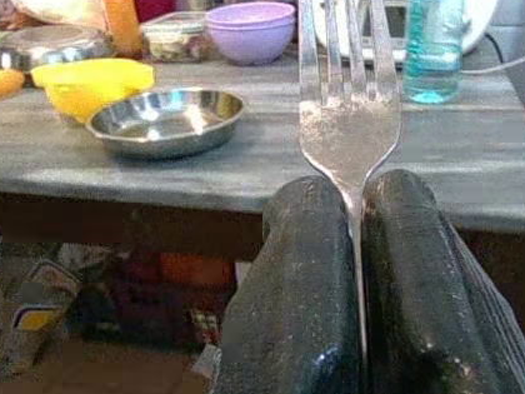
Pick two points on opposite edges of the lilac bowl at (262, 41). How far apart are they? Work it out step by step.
Real span: about 11.5 cm
Edge pixels: (216, 45), (290, 40)
Apparent span = sqrt((290 - 216)^2 + (45 - 40)^2) = 74 px
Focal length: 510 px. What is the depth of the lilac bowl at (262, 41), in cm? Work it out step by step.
Distance from the camera = focal length * real span / apparent span = 510 * 11.5 / 74 = 79.3 cm
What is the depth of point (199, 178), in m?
0.441
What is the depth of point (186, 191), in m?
0.427
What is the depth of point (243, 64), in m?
0.801
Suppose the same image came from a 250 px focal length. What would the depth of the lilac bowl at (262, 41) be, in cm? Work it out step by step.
Distance from the camera = focal length * real span / apparent span = 250 * 11.5 / 74 = 38.9 cm
